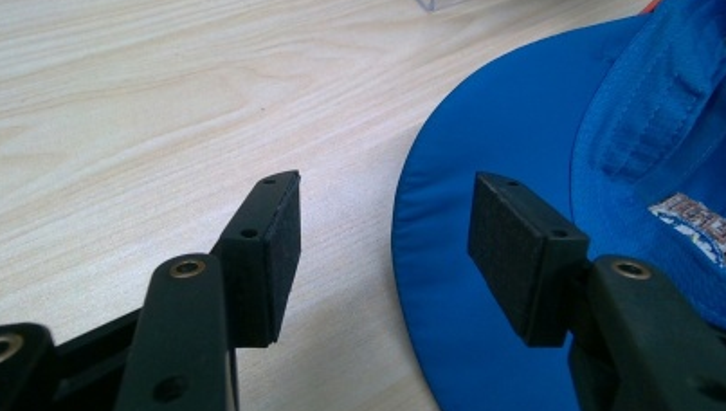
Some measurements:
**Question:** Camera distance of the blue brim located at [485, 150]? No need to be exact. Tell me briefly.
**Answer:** Somewhere near 0.14 m.

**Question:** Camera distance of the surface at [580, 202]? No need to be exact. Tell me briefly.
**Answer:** 0.14 m.

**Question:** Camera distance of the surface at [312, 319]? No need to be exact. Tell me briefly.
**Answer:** The depth is 0.13 m.

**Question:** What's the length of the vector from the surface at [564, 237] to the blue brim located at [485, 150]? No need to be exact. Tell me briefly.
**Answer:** They're about 0.07 m apart.

